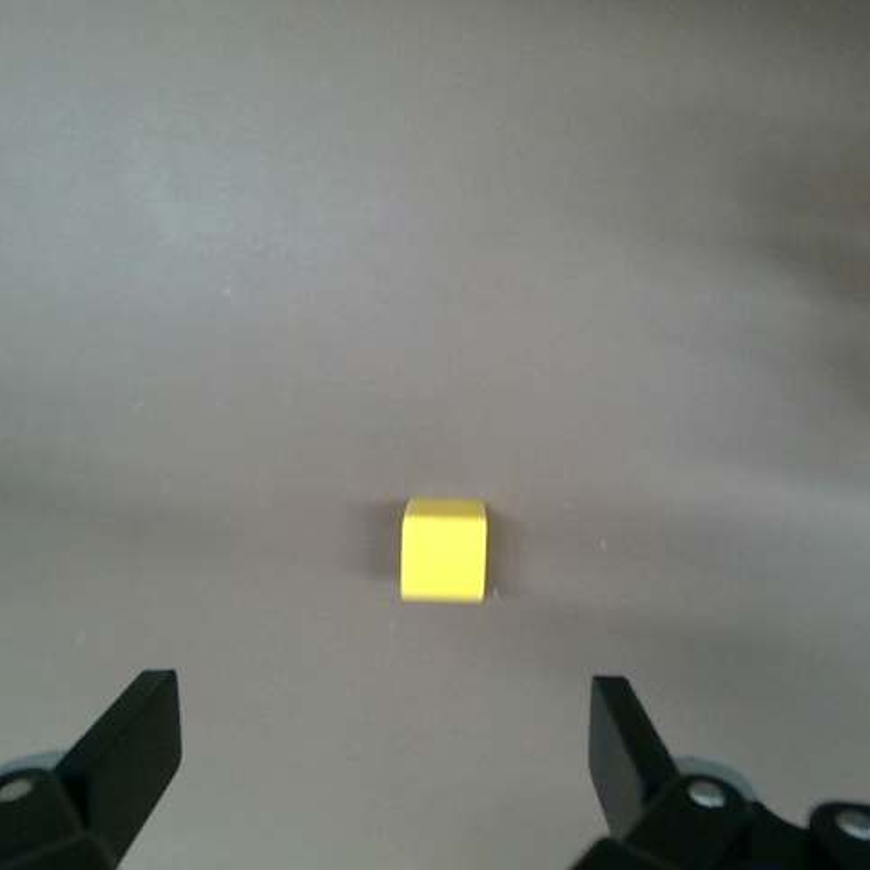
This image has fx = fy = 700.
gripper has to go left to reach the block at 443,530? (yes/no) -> no
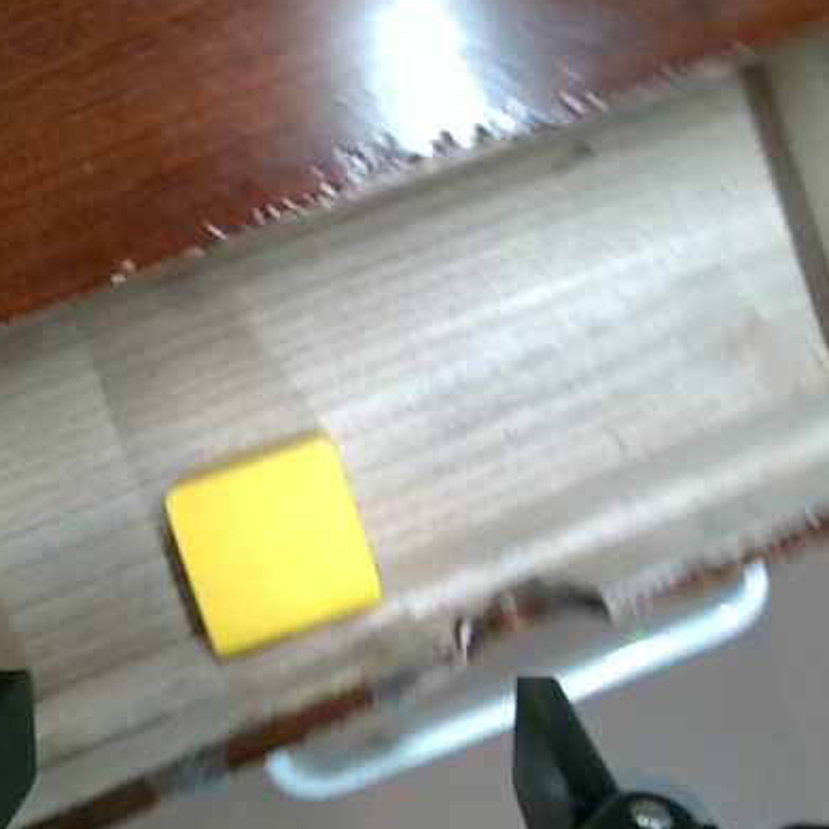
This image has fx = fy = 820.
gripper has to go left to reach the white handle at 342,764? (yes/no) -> no
